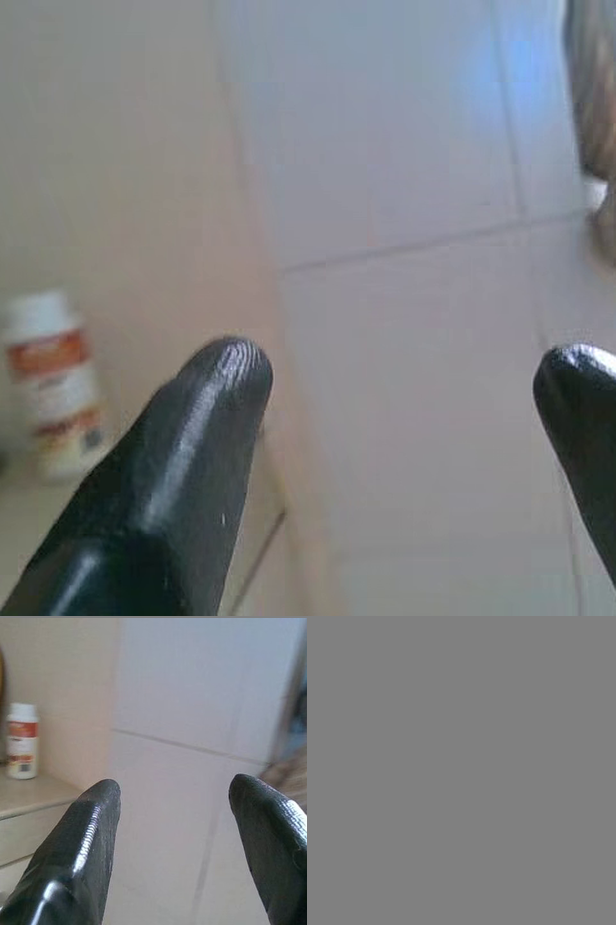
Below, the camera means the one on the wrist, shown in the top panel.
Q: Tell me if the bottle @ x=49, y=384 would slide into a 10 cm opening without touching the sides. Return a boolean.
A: True
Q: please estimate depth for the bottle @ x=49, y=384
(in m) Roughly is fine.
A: I'd estimate 0.40 m.
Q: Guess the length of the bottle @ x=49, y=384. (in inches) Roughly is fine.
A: 6 in end to end.
